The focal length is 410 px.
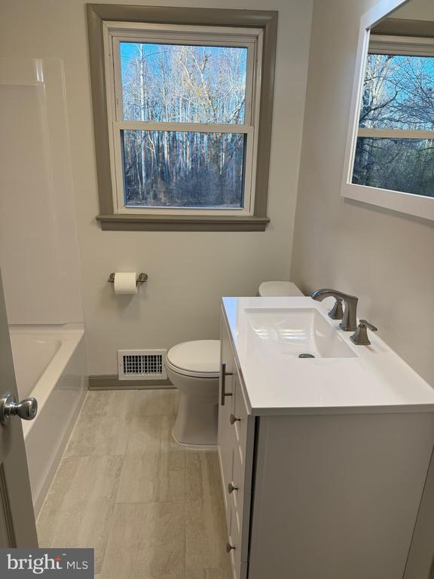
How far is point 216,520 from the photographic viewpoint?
1.77 m

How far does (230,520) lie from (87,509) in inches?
27.2

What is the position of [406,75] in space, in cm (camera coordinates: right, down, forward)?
(56, -63, 122)

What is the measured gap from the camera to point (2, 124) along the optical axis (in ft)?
7.19

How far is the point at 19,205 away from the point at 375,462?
2173 mm

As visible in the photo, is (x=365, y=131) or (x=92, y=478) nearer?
(x=365, y=131)

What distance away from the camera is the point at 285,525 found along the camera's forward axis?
3.67ft

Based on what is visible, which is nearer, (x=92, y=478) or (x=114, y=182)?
(x=92, y=478)

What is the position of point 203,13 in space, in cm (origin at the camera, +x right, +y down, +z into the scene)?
(-7, -141, 212)

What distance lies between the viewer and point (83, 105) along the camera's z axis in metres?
2.22

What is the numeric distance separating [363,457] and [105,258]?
1.86 m

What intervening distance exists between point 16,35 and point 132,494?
2322 millimetres

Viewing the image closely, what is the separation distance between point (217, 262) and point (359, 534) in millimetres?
1687

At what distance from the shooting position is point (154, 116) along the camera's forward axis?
2311 mm

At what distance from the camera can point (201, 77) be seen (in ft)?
7.47

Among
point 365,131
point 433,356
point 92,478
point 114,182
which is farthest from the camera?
point 114,182

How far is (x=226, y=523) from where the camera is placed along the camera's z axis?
1703mm

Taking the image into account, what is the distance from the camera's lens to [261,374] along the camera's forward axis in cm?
117

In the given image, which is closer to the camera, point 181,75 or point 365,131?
point 365,131

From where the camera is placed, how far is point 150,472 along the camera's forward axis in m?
2.02

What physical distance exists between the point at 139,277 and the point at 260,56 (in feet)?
4.60

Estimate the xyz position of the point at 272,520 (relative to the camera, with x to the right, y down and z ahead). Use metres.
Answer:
(0.15, 0.62, 1.11)

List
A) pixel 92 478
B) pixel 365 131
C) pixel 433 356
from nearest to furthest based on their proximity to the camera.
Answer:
pixel 433 356, pixel 365 131, pixel 92 478
